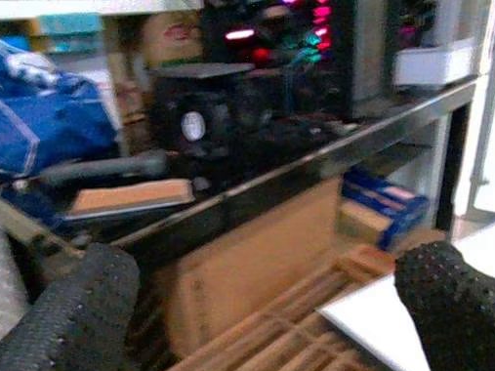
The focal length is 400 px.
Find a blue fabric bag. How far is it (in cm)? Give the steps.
Pixel: (38, 119)
Opposite edges: (6, 174), (51, 72)
Size in the image = √((51 - 6)² + (174 - 72)²) = 111 px
Actual size ≈ 20.4 cm
Depth = focal length × actual size / size in the image = 400 × 20.4 / 111 = 73.5 cm
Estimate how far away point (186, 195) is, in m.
0.518
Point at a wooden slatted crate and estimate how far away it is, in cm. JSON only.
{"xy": [283, 365], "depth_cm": 54.0}
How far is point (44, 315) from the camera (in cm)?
6.4
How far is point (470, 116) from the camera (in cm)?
123.4
